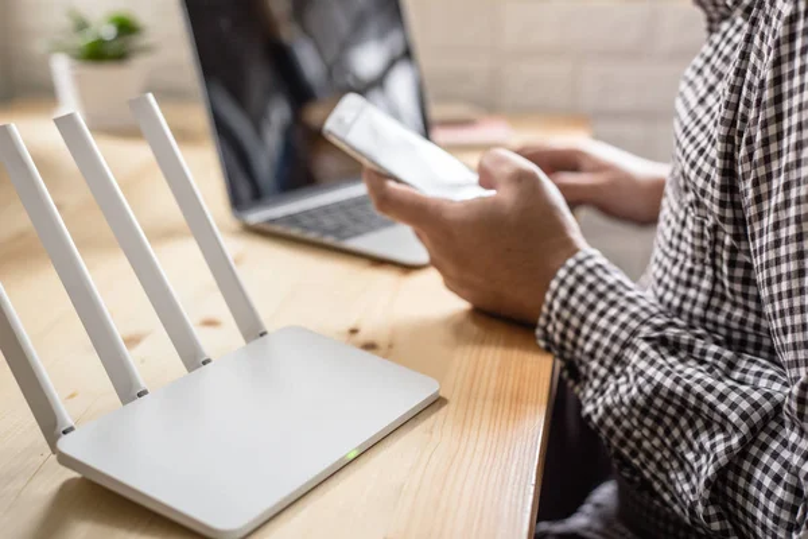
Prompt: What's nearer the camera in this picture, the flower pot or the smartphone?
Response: The smartphone

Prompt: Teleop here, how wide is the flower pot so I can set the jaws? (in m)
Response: 0.094m

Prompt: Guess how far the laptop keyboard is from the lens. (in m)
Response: 1.161m

